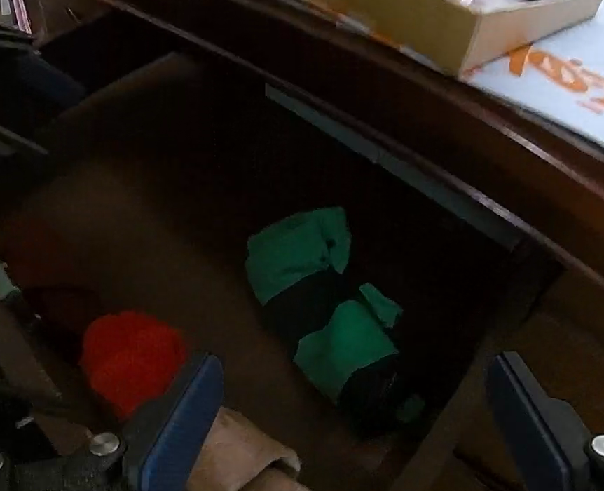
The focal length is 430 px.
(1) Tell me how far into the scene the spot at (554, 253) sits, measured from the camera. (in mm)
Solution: 160 millimetres
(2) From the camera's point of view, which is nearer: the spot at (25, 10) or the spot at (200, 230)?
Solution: the spot at (200, 230)
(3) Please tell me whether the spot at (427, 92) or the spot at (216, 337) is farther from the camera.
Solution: the spot at (216, 337)
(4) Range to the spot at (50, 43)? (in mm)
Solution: 269 millimetres
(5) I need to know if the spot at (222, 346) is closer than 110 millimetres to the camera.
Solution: no
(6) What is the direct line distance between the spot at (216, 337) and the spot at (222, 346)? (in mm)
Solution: 5 millimetres
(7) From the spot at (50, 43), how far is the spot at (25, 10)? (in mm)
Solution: 378 millimetres
